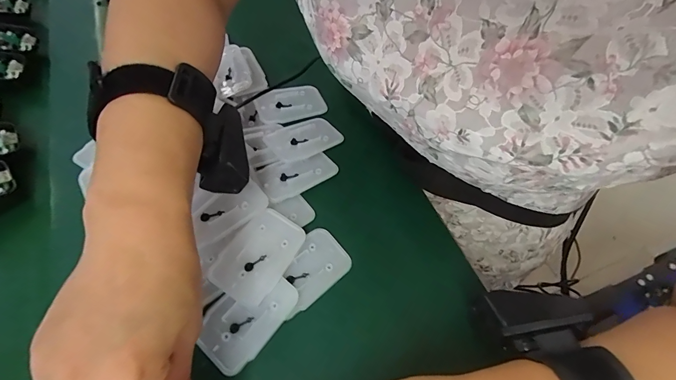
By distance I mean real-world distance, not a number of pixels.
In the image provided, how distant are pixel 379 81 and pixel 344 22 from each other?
0.147ft

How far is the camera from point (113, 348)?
0.492 ft

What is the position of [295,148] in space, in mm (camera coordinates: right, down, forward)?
(-39, -38, 327)

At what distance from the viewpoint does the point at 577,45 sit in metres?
0.146

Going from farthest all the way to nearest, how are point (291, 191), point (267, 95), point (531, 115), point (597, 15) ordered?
point (267, 95) → point (291, 191) → point (531, 115) → point (597, 15)

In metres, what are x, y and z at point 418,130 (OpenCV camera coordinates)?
(0.049, -0.037, 0.223)

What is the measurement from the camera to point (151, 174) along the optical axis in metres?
0.186

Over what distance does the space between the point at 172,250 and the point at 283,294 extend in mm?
100

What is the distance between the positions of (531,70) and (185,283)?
190 millimetres

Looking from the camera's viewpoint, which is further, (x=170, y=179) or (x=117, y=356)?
(x=170, y=179)

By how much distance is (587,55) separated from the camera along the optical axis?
143 mm

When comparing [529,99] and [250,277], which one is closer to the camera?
[529,99]

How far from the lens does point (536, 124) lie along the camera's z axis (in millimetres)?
170

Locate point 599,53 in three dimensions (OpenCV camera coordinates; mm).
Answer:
(101, -53, 140)

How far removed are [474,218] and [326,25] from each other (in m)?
0.237

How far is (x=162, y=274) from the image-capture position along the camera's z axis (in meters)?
0.173

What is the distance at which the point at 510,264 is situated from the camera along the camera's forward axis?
40.6 centimetres

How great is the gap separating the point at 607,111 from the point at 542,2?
5.6 centimetres

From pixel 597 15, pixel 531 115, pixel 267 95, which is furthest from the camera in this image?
pixel 267 95

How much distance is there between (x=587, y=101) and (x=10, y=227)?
41.3 centimetres

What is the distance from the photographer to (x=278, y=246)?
27.1 cm

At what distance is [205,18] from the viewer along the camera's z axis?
0.832 ft
